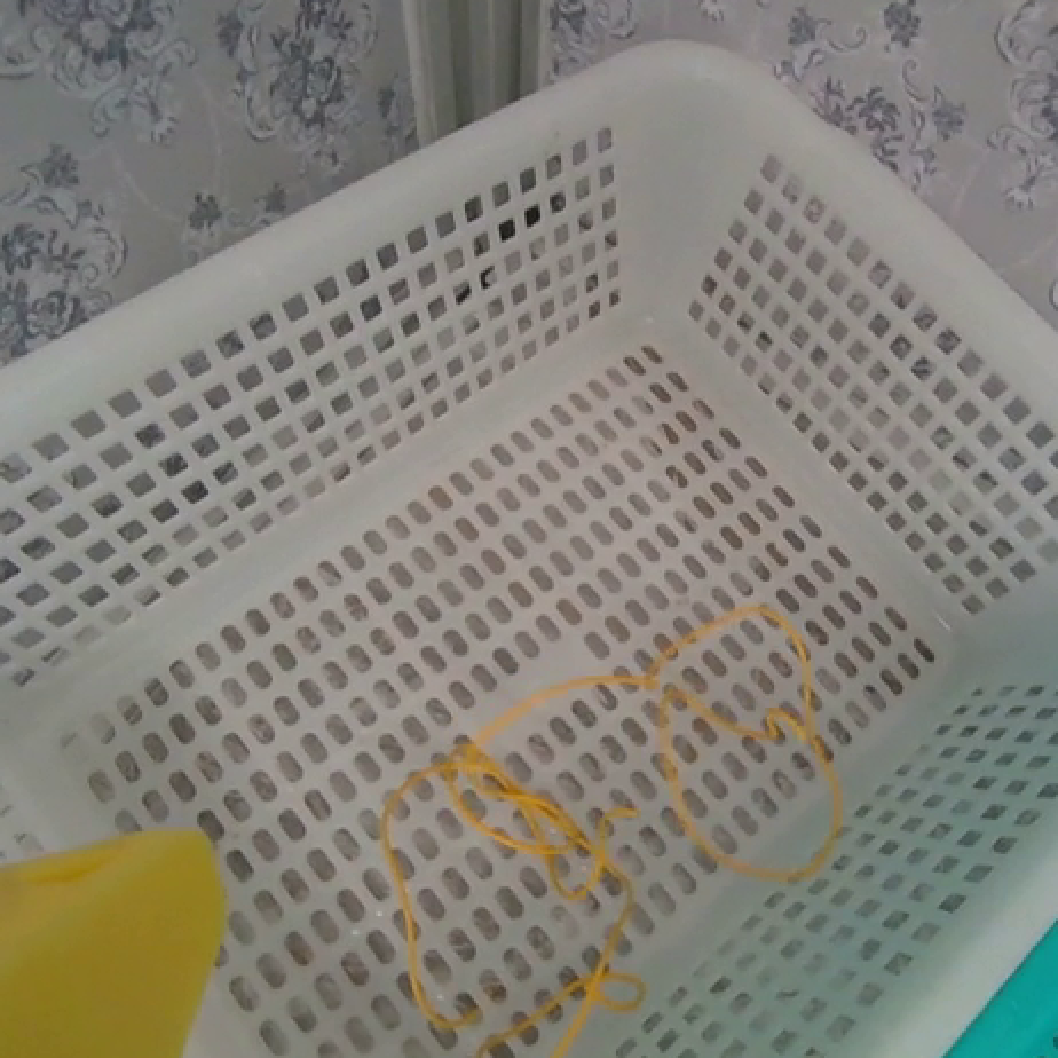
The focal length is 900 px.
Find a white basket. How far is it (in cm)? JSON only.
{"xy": [1052, 429], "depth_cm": 27.6}
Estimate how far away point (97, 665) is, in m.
0.29
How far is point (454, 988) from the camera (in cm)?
27.6
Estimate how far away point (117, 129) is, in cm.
23.5
